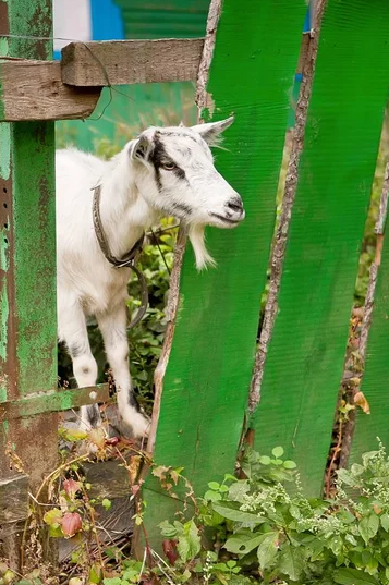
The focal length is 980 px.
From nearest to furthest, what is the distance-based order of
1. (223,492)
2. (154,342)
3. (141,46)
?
1. (141,46)
2. (223,492)
3. (154,342)

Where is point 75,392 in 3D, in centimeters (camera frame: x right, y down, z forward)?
(-41, 35, 340)

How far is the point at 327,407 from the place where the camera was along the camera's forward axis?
406 centimetres

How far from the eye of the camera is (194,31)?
26.3ft

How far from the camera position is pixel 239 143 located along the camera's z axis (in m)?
3.49

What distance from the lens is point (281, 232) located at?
3.73 m

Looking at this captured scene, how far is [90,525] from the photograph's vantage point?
3.41 meters

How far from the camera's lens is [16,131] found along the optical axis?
3071 millimetres

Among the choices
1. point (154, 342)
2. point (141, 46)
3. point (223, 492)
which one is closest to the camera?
point (141, 46)

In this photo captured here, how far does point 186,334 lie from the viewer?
3609 millimetres

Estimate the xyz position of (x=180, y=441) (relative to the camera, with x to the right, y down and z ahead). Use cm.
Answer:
(-5, 57, 374)

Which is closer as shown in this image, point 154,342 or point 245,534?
point 245,534

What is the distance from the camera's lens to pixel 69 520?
333 centimetres

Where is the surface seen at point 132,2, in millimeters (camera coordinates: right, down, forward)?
(-500, -2334, 7941)

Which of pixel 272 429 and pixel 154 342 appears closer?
pixel 272 429

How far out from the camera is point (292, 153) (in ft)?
11.9

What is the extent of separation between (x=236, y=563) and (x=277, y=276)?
1.11m

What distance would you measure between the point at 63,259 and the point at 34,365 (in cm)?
109

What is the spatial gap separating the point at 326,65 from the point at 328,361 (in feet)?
3.90

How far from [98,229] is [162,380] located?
2.93ft

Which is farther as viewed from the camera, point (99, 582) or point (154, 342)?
point (154, 342)

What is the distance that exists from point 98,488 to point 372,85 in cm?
181

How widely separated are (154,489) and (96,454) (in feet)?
0.86
